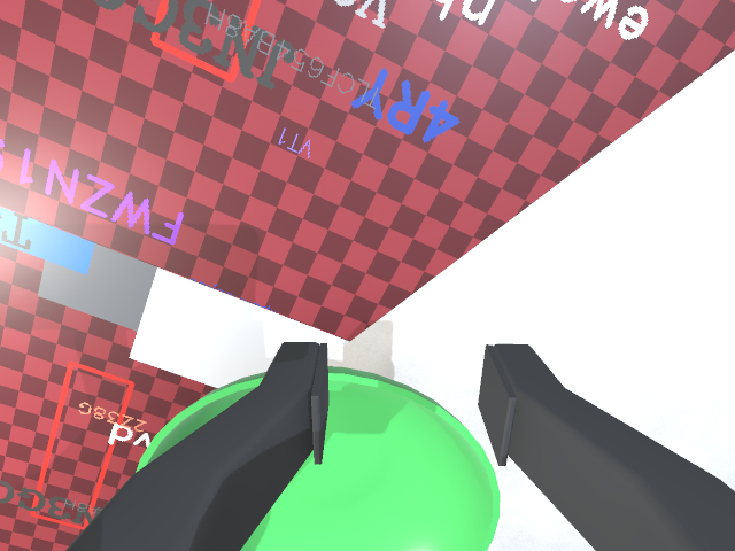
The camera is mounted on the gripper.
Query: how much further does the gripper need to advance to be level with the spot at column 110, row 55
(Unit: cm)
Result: ~7.2 cm
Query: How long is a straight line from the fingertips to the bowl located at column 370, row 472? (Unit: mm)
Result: ~131 mm
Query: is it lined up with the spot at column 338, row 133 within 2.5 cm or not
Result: no
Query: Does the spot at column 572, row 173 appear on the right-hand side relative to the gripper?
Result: yes
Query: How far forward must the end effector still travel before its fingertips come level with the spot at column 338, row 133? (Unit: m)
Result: ~0.075 m
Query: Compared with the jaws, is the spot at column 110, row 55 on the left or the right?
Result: left
